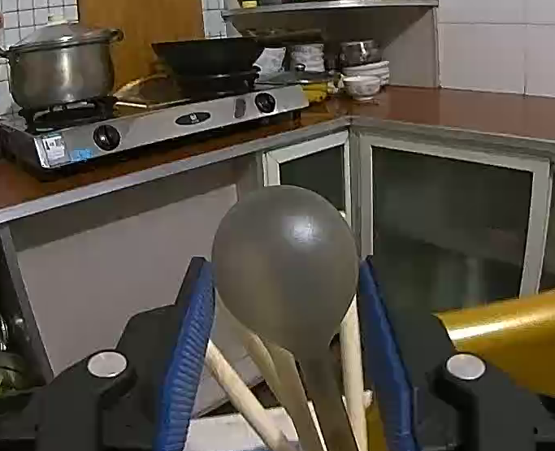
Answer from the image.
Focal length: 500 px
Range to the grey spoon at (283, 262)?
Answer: 0.119 m.
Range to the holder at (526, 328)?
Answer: 0.155 m.
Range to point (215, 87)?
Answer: 1.231 m.
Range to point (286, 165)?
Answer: 1.189 m.
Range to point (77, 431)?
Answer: 0.069 m.
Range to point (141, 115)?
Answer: 0.974 m.
